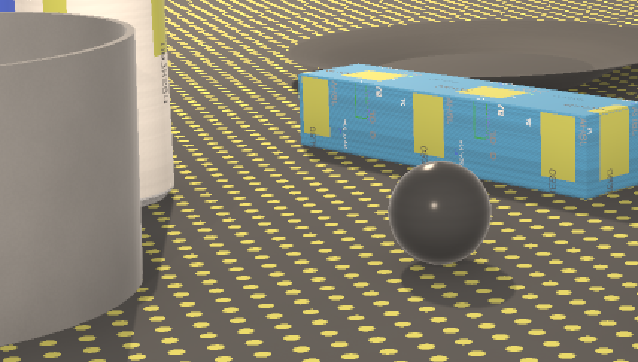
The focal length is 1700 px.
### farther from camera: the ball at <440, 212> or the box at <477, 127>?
the box

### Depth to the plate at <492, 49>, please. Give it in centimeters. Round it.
~116 centimetres

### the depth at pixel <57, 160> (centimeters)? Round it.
~58 centimetres

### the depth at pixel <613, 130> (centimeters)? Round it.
~75 centimetres

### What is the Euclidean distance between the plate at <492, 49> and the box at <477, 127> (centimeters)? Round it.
~38 centimetres

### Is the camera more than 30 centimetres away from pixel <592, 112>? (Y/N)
Y

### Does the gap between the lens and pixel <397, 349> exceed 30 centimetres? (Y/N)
Y

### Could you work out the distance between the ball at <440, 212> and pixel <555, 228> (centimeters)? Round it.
~9 centimetres

